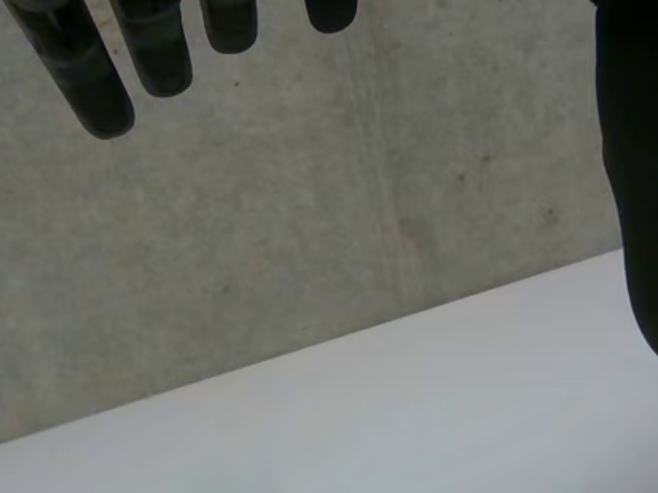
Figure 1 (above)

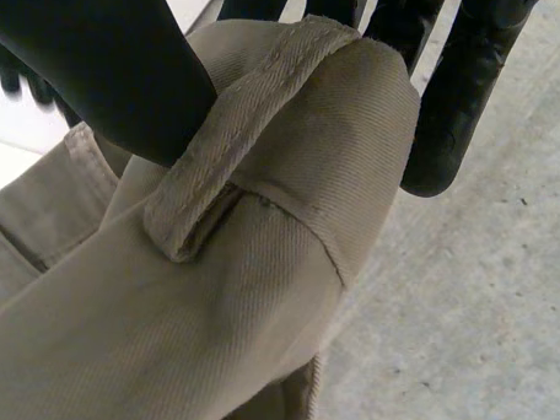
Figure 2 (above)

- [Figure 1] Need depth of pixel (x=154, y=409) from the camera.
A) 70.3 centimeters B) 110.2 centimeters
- A
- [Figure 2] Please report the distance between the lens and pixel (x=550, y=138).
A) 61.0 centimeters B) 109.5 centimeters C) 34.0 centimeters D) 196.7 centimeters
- A
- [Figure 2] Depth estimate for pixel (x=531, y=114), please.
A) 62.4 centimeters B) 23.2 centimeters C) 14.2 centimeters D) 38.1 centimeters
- A
